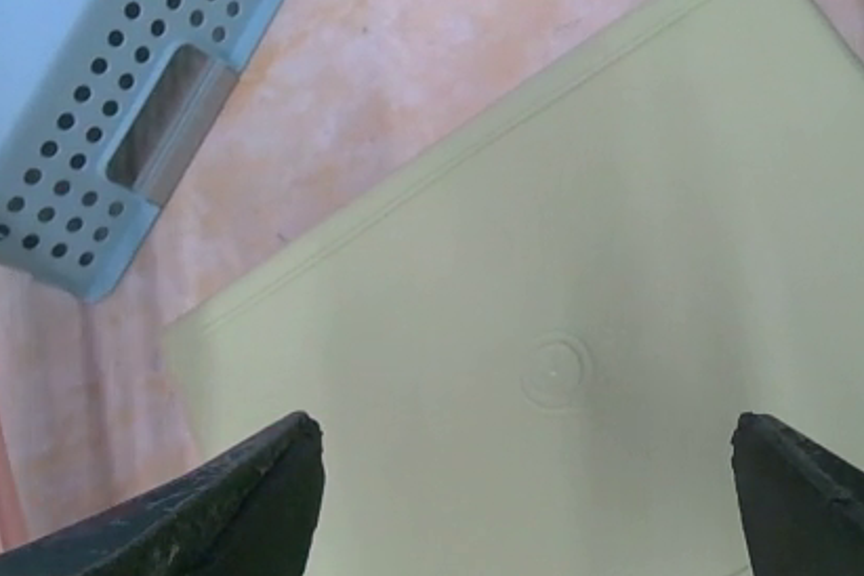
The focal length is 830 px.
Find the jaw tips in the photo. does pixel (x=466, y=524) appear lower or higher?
Pixel (x=466, y=524) is lower in the photo.
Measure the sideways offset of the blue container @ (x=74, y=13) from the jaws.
Measured left/right from the fingertips, the blue container sits 20.2 cm left.
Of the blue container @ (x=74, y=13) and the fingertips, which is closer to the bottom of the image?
The fingertips are nearer the bottom of the image than the blue container @ (x=74, y=13).
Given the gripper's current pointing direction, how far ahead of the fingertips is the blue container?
The blue container lies ahead of the gripper tips, along the gripper axis, by 24.7 cm.
